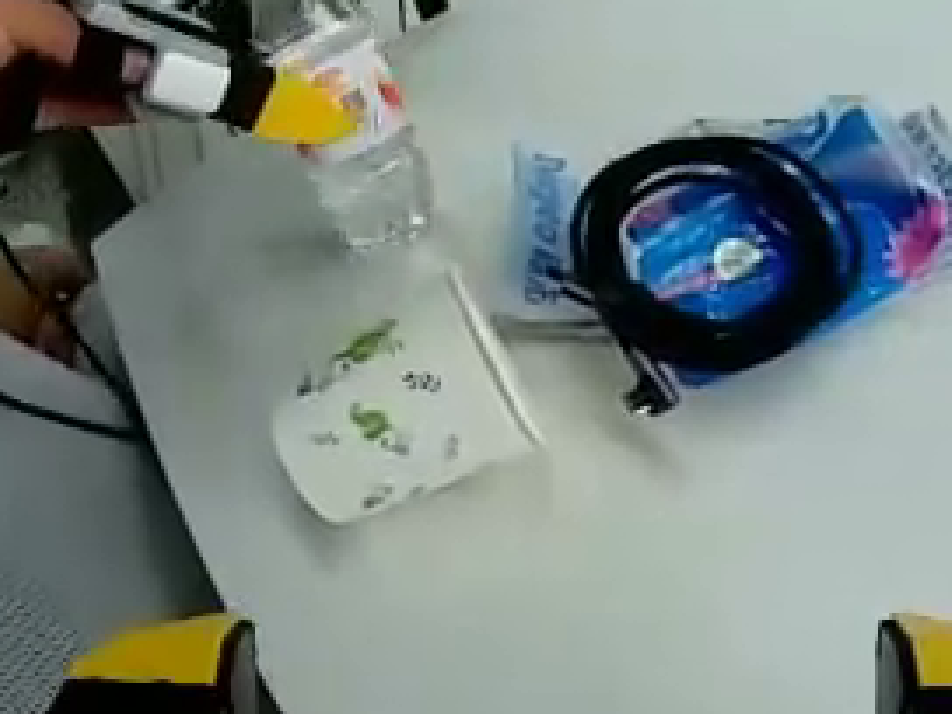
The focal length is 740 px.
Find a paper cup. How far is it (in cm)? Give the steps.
Pixel: (414, 404)
Opposite edges: (355, 331), (433, 487)
Size in the image = √((433 − 355)² + (487 − 331)²) = 174 px
True size ≈ 5.8 cm
Distance = focal length × true size / size in the image = 740 × 5.8 / 174 = 24.7 cm
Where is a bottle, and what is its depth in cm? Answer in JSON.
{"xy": [313, 29], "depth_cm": 29.5}
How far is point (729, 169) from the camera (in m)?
0.286
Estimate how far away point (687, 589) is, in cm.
21.0
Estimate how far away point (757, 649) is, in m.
0.190
